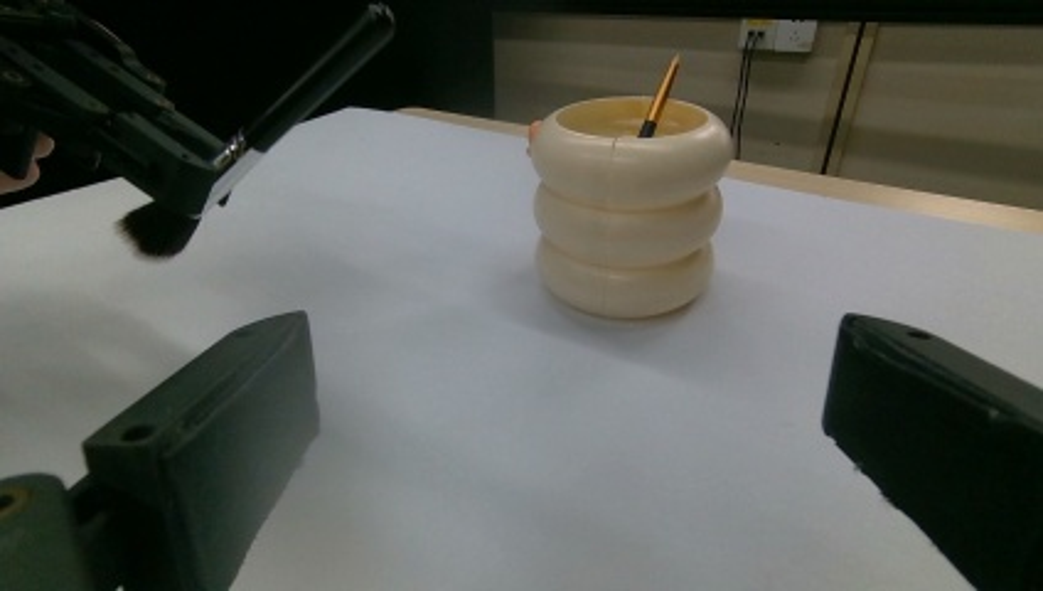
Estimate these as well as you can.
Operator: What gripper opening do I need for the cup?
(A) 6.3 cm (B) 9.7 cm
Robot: B
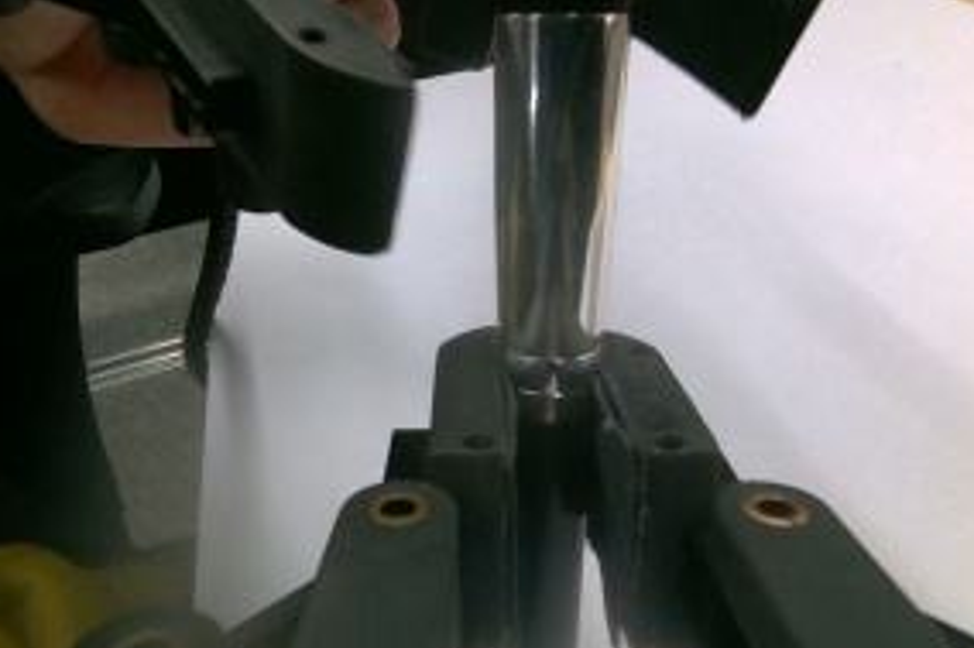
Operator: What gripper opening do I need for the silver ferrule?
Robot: 1.3 cm
